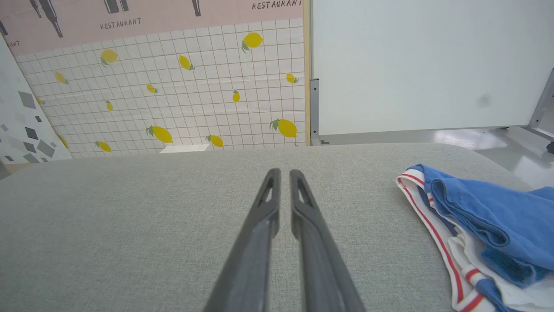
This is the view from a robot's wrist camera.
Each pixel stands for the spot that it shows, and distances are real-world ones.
the spot at (x=450, y=133) → the spot at (x=205, y=184) length	51.3 inches.
the spot at (x=359, y=278) depth from viewpoint	7.7 inches.
additional distance the spot at (x=450, y=133) beyond the spot at (x=205, y=184)	30.8 inches.
nearer of the spot at (x=320, y=184) and the spot at (x=422, y=245)	The spot at (x=422, y=245).
